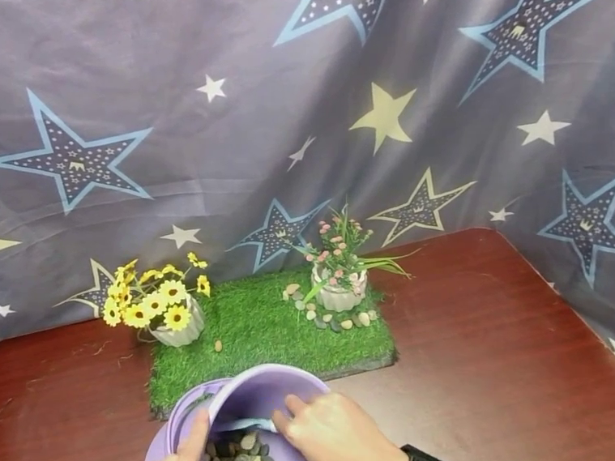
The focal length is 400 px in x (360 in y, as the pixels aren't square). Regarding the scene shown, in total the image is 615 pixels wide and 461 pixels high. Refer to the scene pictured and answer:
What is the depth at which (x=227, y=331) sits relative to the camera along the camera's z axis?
2.164ft

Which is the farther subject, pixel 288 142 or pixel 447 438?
pixel 447 438

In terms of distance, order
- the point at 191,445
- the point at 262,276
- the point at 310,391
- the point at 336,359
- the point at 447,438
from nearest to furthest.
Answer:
the point at 191,445 < the point at 310,391 < the point at 447,438 < the point at 336,359 < the point at 262,276

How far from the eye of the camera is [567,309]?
26.54 inches

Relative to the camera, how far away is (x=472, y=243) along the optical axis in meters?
0.78

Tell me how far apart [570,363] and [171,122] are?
66.2 centimetres

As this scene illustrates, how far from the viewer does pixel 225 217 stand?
1.846ft

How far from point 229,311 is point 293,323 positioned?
117mm

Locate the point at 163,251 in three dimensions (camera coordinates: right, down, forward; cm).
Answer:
(-22.6, 3.6, 60.0)

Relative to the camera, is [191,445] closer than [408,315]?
Yes

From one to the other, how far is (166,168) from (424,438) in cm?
52.6

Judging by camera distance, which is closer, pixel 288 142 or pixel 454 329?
pixel 288 142

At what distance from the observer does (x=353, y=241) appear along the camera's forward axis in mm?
633

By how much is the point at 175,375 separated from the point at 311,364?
217 mm

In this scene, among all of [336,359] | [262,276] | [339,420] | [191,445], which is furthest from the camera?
[262,276]

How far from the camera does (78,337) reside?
27.03 inches

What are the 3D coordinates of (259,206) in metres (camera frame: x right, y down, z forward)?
(-0.072, -0.039, 0.585)

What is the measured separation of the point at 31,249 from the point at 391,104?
54.8 cm

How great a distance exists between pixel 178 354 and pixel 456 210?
1.850ft

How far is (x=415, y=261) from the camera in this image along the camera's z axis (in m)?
0.76

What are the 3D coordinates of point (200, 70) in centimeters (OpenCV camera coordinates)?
(-11.4, -19.0, 41.2)

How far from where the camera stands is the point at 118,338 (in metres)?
0.68

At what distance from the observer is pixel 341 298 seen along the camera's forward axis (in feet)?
2.12
